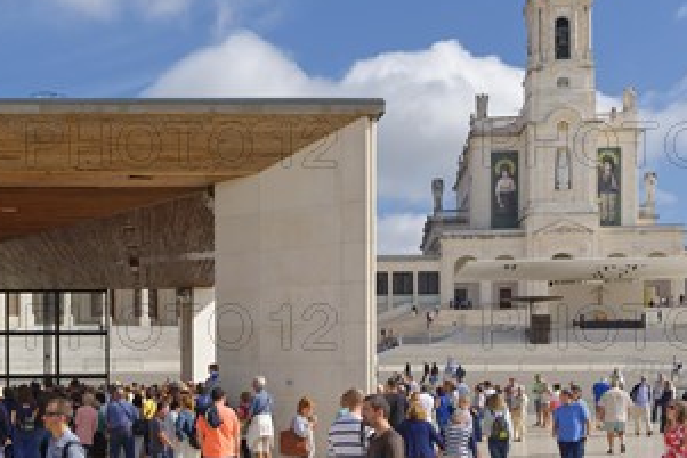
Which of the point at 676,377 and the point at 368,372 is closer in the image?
the point at 368,372

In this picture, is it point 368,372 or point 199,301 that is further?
point 199,301

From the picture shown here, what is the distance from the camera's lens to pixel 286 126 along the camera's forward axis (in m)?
14.6

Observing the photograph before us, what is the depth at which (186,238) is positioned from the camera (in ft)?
73.5

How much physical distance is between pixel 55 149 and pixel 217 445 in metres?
4.94

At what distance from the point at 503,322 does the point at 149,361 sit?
30.3 metres

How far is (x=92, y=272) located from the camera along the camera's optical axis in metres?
31.3

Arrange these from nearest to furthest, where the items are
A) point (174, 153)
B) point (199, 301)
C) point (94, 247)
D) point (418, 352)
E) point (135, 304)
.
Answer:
point (174, 153)
point (94, 247)
point (199, 301)
point (418, 352)
point (135, 304)

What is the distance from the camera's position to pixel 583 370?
46.4 metres

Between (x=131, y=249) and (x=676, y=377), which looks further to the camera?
(x=676, y=377)

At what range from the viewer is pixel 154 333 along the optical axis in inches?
2528

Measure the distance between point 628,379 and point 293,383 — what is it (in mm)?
29017

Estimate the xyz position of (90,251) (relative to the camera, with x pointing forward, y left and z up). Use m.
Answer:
(25.55, 6.29, -0.57)

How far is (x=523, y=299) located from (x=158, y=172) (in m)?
56.0

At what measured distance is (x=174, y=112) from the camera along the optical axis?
14.0 m

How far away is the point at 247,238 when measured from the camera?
15.8 meters

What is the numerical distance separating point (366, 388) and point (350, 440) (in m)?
6.23

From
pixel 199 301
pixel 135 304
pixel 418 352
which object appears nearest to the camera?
pixel 199 301

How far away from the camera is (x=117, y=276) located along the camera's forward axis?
108 feet

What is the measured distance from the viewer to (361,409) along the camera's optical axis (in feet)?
30.5

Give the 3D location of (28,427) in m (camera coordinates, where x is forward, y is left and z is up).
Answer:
(15.17, 4.65, -2.94)

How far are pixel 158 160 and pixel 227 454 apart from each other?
459 centimetres

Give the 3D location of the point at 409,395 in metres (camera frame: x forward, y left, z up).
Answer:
(15.10, -0.93, -2.37)
